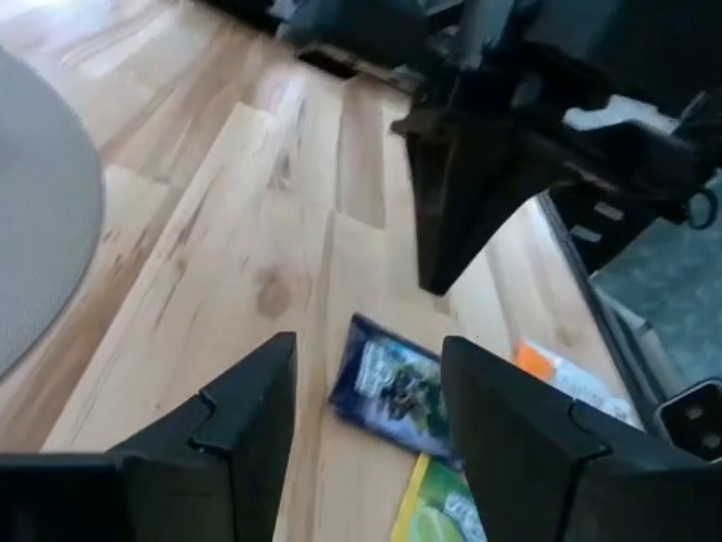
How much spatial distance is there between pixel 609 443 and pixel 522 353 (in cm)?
25.5

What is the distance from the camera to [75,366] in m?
0.18

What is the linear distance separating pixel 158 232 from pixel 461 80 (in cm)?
16.4

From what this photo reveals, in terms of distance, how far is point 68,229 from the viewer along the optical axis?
0.22m

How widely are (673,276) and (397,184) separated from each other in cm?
242.4

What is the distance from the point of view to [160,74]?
1.202 feet

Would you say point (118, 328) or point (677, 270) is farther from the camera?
point (677, 270)

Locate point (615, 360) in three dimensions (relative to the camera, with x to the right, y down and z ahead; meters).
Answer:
(0.183, 0.064, 0.357)

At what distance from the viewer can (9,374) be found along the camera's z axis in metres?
0.17

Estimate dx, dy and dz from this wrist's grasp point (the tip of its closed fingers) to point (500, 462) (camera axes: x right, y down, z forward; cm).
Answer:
(1.8, 1.1, -3.0)

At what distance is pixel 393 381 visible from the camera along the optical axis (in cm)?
24.1

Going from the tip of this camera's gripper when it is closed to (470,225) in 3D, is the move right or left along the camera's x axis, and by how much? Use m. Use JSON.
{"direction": "right", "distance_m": 0.043}

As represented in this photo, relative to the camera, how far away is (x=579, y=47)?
0.16m

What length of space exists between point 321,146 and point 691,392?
304 millimetres

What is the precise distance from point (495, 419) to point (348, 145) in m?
0.37

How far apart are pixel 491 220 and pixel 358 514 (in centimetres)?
13.3

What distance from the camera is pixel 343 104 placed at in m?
0.48

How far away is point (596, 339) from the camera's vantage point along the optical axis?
0.37 metres

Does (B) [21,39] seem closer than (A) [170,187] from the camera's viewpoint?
No

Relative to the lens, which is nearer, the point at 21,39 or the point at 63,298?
the point at 63,298

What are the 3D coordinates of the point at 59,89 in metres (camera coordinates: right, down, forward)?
(-0.190, -0.114, 0.296)

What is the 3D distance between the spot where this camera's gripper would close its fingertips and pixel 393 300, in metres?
0.19

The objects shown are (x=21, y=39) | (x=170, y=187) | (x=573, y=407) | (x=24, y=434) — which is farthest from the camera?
(x=21, y=39)

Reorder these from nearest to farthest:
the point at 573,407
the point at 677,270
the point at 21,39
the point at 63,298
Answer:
the point at 573,407
the point at 63,298
the point at 21,39
the point at 677,270

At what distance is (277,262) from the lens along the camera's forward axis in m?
0.27

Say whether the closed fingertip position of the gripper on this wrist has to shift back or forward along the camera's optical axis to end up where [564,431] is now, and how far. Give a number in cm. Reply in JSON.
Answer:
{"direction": "back", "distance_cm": 4.3}

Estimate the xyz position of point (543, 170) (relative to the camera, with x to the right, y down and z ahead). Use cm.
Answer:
(7.7, -4.2, 20.9)
